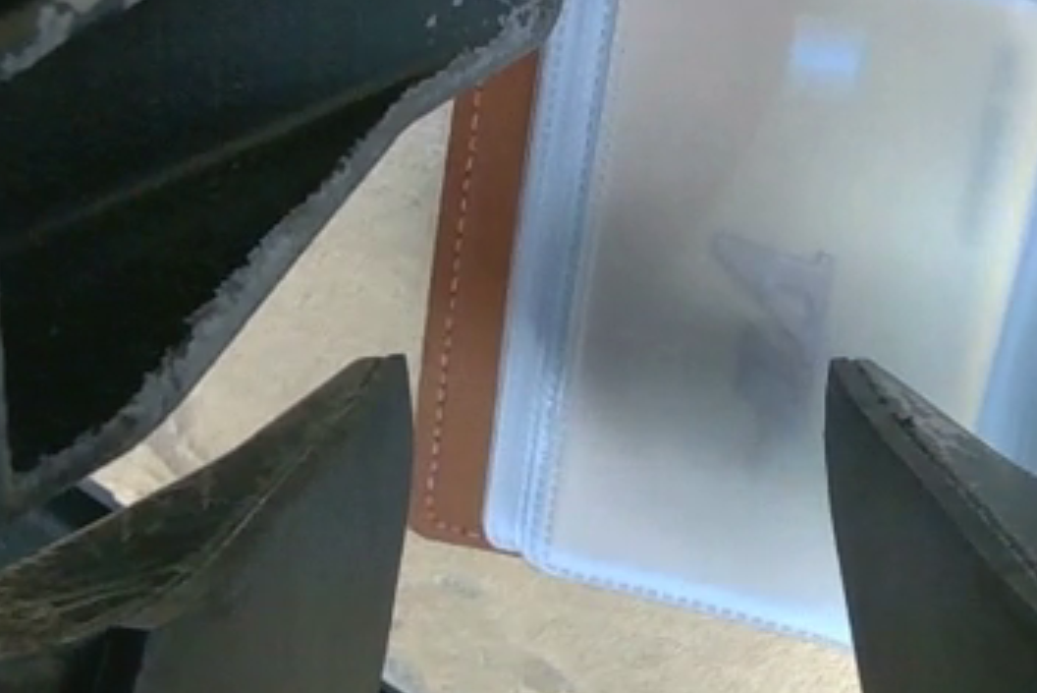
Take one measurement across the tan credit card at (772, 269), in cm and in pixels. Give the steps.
Actual span ~ 6.5 cm
Opposite edges: (522, 209), (1000, 325)
Span in the image = sqrt((1000 - 522)**2 + (325 - 209)**2) = 492 px
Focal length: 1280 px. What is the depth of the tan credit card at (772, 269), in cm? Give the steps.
Depth = focal length * actual span / span in the image = 1280 * 6.5 / 492 = 16.9 cm
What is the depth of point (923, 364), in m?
0.168
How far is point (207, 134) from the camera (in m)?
0.085
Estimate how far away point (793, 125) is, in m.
0.164
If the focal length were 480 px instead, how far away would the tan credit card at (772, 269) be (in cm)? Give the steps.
Depth = focal length * actual span / span in the image = 480 * 6.5 / 492 = 6.3 cm
